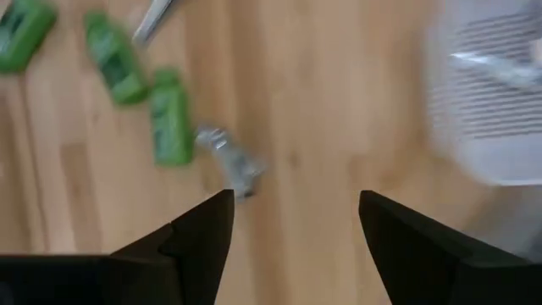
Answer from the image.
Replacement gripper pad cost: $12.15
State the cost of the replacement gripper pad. $12.15
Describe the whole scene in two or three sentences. A blurry view looks down on a light wooden surface, with black gripper fingers at the bottom edge. Several green bottle-like items and a couple of silvery objects lie toward the upper left. On the right is a pale, ridged or slotted container with a silvery object in it.
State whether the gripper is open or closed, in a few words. It is open.
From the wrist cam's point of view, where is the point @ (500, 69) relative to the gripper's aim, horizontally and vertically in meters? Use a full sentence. The lateral and vertical move bringing the gripper in line with the point @ (500, 69) is 0.191 meters to the right and 0.041 meters up.
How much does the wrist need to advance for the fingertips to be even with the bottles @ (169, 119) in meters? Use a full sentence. For the fingertips to be even with the bottles @ (169, 119), the arm must advance 0.172 meters.
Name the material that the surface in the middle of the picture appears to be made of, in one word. Wood
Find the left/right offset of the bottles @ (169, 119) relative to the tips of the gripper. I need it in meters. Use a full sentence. The sideways correction needed to align the end effector with the bottles @ (169, 119) is 0.112 meters to the left.
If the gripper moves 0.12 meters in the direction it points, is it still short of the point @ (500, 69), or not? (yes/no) yes
